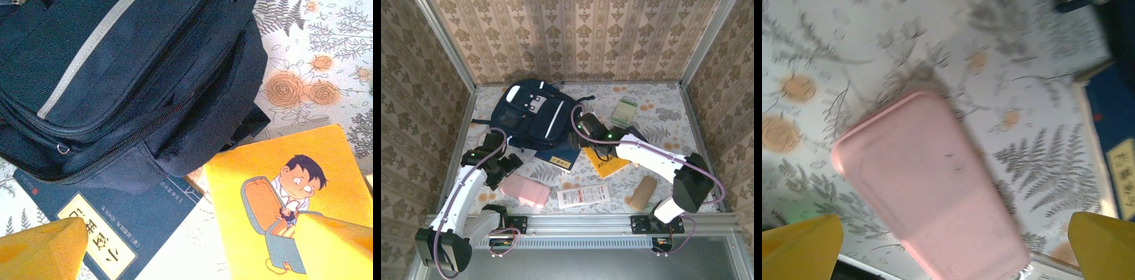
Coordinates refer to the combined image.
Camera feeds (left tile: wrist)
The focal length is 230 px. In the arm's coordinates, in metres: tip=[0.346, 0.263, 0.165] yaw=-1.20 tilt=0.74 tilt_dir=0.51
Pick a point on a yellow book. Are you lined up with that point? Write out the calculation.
Yellow book: at (291, 175)
Going straight down, the gripper lands at: (207, 215)
Error right in the image: about 0.085 m
Error up in the image: about 0.037 m
Image right, in the arm's axes = (cos(yaw), sin(yaw)) = (cos(-1.20), sin(-1.20)) = (0.362, -0.932)
Image up, in the arm's axes = (-sin(yaw), cos(yaw)) = (0.932, 0.362)
Move = error right * image right + error up * image up = 0.085 * (0.362, -0.932) + 0.037 * (0.932, 0.362) = (0.065, -0.066) m
Goal = tip + move = (0.346, 0.263) + (0.065, -0.066) = (0.411, 0.197) m
Distance to move = sqrt(0.065^2 + (-0.066)^2) = 0.093 m
Lined up (within 0.02 m)? 0.093 >= 0.02, so no
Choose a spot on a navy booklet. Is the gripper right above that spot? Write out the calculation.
Navy booklet: at (134, 216)
Going straight down, the gripper lands at: (207, 215)
Error right in the image: about -0.074 m
Error up in the image: about 0.001 m
Image right, in the arm's axes = (cos(yaw), sin(yaw)) = (cos(-1.20), sin(-1.20)) = (0.362, -0.932)
Image up, in the arm's axes = (-sin(yaw), cos(yaw)) = (0.932, 0.362)
Move = error right * image right + error up * image up = -0.074 * (0.362, -0.932) + 0.001 * (0.932, 0.362) = (-0.026, 0.069) m
Goal = tip + move = (0.346, 0.263) + (-0.026, 0.069) = (0.320, 0.332) m
Distance to move = sqrt((-0.026)^2 + 0.069^2) = 0.074 m
Lined up (within 0.02 m)? 0.074 >= 0.02, so no
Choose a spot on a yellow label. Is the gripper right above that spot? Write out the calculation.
Yellow label: at (108, 237)
Going straight down, the gripper lands at: (207, 215)
Error right in the image: about -0.100 m
Error up in the image: about -0.019 m
Image right, in the arm's axes = (cos(yaw), sin(yaw)) = (cos(-1.20), sin(-1.20)) = (0.362, -0.932)
Image up, in the arm's axes = (-sin(yaw), cos(yaw)) = (0.932, 0.362)
Move = error right * image right + error up * image up = -0.100 * (0.362, -0.932) + (-0.019) * (0.932, 0.362) = (-0.054, 0.086) m
Goal = tip + move = (0.346, 0.263) + (-0.054, 0.086) = (0.292, 0.349) m
Distance to move = sqrt((-0.054)^2 + 0.086^2) = 0.102 m
Lined up (within 0.02 m)? 0.102 >= 0.02, so no
